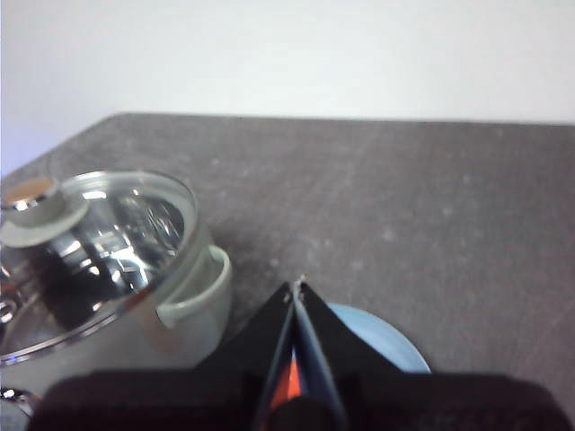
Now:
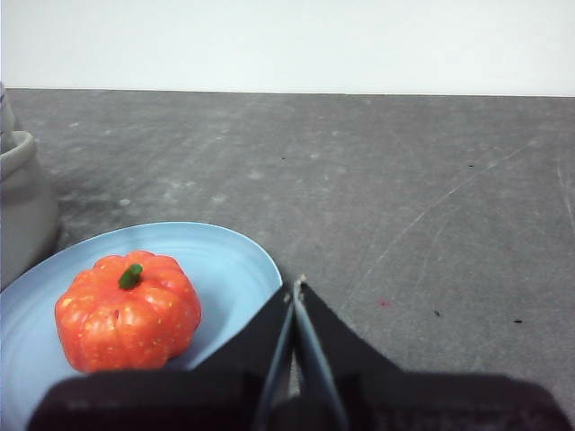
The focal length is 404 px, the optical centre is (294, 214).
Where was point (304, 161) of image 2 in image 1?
[436, 218]
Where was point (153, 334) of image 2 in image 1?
out of view
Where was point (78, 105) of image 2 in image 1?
[214, 137]
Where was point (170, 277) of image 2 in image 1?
hidden
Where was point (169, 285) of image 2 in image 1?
hidden
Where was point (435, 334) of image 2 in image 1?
out of view
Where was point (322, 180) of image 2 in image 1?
[459, 246]
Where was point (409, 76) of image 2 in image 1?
[548, 104]
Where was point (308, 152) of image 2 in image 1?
[440, 206]
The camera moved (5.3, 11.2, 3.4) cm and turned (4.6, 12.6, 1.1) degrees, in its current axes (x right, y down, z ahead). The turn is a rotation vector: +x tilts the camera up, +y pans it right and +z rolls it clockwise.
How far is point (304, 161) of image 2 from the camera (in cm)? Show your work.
In image 1: (436, 218)
Lens distortion: small
Without the rotation = (436, 218) rotated by (-4.6, -12.6, -1.1) degrees = (343, 248)
Shift in y = 248 − 161 = 87 px
Pixels from centre = 248 − 214 = 34 px
Depth = (focal length × move down − pixels from centre × move ahead) / shift = (404 × 11.2 − 34 × 3.4) / 87 = (4524.8 − 115.6) / 87 = 4409.2 / 87 = 50.7 cm
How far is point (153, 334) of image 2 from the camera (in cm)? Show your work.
In image 1: out of view, so can't triangulate
Depth by eye ≈ 22.5 cm
